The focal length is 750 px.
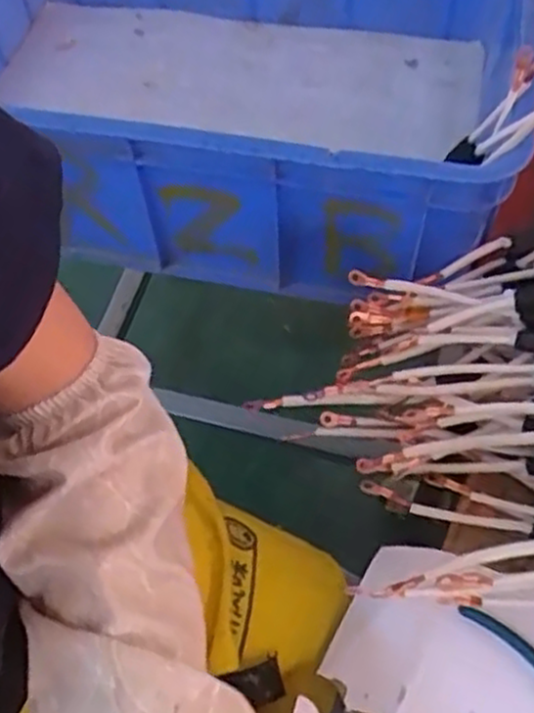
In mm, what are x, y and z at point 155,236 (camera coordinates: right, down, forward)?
(-105, -112, 690)

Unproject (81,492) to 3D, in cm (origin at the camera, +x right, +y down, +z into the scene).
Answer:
(-8.8, 6.4, 35.9)

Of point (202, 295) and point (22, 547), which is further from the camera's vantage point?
point (202, 295)

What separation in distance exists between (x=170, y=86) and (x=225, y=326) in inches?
34.10

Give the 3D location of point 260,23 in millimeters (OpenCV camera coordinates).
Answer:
(-8, -416, 904)

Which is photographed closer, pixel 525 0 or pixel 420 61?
pixel 525 0

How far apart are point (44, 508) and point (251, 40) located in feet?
2.348

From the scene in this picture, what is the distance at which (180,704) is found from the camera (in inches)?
12.49

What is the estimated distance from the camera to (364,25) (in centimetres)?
87.9

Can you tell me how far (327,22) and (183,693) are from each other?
801 millimetres

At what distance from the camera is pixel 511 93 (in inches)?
21.47

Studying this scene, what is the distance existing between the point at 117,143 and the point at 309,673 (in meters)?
0.412

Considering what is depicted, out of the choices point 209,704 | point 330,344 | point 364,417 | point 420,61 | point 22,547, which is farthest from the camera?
point 330,344

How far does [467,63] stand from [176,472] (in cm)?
66.1

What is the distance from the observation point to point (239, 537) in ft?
1.851

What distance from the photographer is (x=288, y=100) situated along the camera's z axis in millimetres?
877

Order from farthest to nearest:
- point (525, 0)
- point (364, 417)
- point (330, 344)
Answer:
point (330, 344) → point (525, 0) → point (364, 417)

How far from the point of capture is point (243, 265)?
0.710 m

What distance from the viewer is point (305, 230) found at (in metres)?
0.651

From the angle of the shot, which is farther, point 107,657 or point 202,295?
point 202,295

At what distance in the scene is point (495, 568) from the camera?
17.47 inches

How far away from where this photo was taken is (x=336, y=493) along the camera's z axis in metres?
1.324

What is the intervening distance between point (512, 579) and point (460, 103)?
57.3 cm
